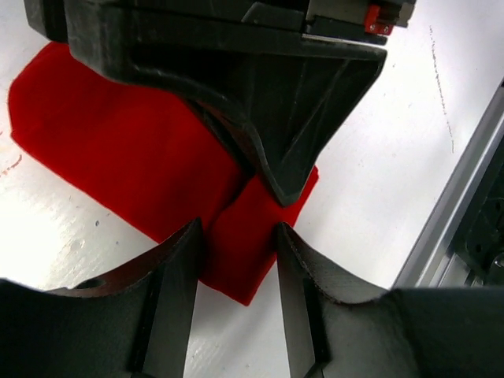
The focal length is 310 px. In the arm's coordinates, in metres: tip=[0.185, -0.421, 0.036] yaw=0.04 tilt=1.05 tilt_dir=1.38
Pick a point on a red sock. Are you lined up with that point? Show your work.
Red sock: pixel (128, 143)
Where the gripper would land if lowered straight down: (238, 227)
Error right in the picture ≈ -0.052 m
Error up in the picture ≈ 0.040 m
Picture right, in the arm's axes = (cos(yaw), sin(yaw)) = (cos(0.04), sin(0.04)) = (0.999, 0.040)
Picture up, in the arm's axes = (-sin(yaw), cos(yaw)) = (-0.040, 0.999)
Move = error right × picture right + error up × picture up = -0.052 × (0.999, 0.040) + 0.040 × (-0.040, 0.999) = (-0.054, 0.038) m
New position = tip + move = (0.185, -0.421) + (-0.054, 0.038) = (0.131, -0.383) m
Length of the move = √((-0.054)² + 0.038²) = 0.066 m
Lined up (within 0.02 m)? 0.066 ≥ 0.02, so no
